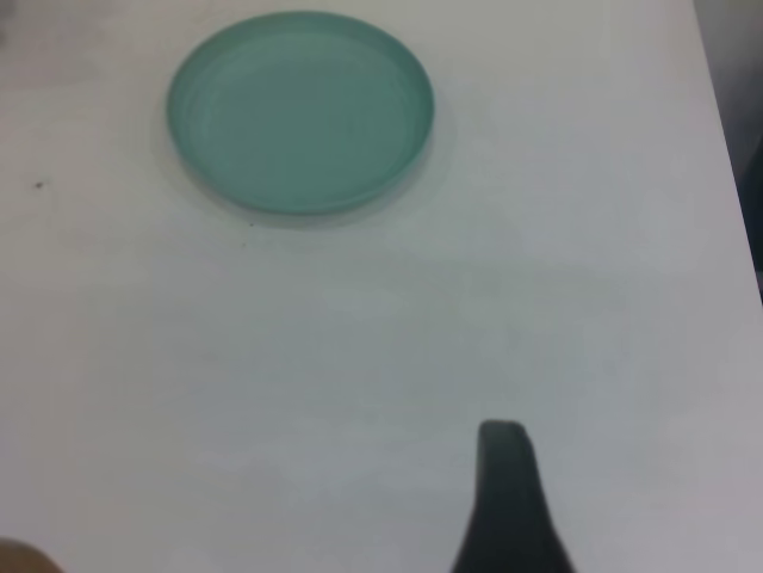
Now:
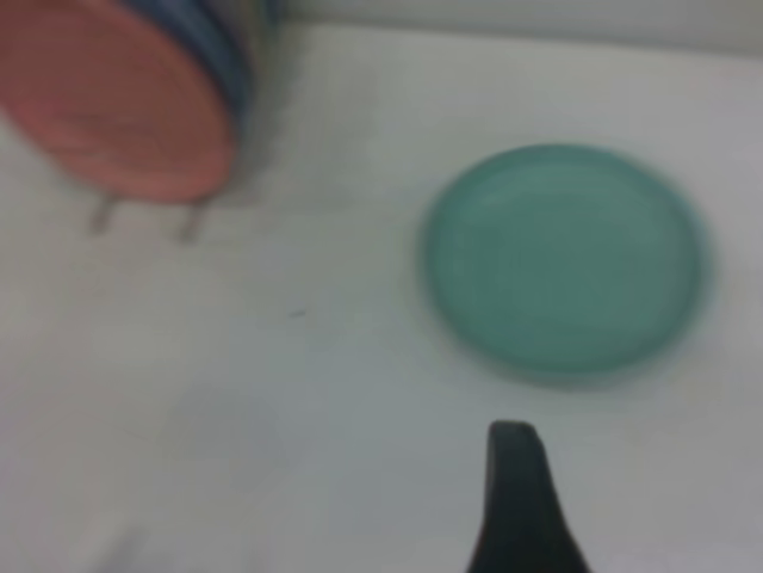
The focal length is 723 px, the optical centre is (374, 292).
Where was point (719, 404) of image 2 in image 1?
[439, 228]
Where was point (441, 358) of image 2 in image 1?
[195, 216]
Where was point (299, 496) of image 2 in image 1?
[57, 353]
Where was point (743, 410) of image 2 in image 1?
[458, 231]
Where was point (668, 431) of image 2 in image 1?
[400, 254]
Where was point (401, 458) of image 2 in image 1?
[162, 306]
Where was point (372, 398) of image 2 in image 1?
[127, 257]
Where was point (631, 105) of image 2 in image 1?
out of view
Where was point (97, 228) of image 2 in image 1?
out of view
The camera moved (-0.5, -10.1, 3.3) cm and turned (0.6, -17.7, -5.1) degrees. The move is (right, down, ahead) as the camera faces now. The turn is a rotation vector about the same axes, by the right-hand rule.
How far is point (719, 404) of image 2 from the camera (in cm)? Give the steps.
Same point in image 1: (439, 228)
Lens distortion: small
Corrected for the turn = (439, 228) rotated by (-0.6, 17.7, 5.1) degrees = (684, 248)
Disparity in y = 248 - 404 = -156 px
Pixels from centre = 248 - 292 = -44 px
Depth = (focal length * move down - pixels from centre * move ahead) / disparity = (723 * (-10.1) - (-44) * 3.3) / (-156) = (-7302.3 - (-145.2)) / (-156) = -7157.1 / (-156) = 45.9 cm
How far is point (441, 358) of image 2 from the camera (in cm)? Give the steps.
Same point in image 1: (195, 216)
Lens distortion: small
Corrected for the turn = (195, 216) rotated by (-0.6, 17.7, 5.1) degrees = (429, 220)
Disparity in y = 220 - 358 = -138 px
Pixels from centre = 220 - 292 = -72 px
Depth = (focal length * move down - pixels from centre * move ahead) / disparity = (723 * (-10.1) - (-72) * 3.3) / (-138) = (-7302.3 - (-237.6)) / (-138) = -7064.7 / (-138) = 51.2 cm
